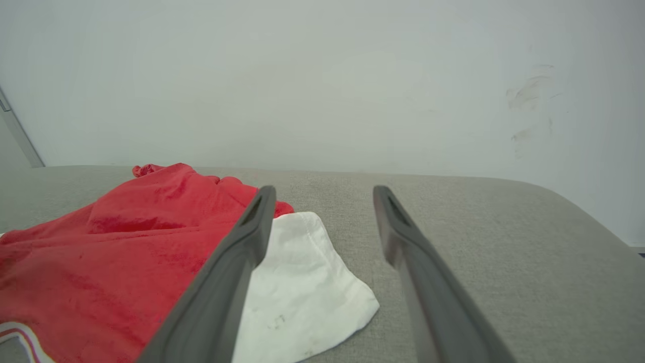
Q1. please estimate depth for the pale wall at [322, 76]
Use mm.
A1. 539 millimetres

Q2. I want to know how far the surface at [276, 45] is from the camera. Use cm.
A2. 52.1 centimetres

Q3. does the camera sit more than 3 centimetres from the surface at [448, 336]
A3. Yes

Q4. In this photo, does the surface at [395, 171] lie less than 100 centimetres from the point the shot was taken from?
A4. Yes

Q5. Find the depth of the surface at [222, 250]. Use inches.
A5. 3.0 inches

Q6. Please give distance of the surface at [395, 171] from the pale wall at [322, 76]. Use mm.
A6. 290 millimetres

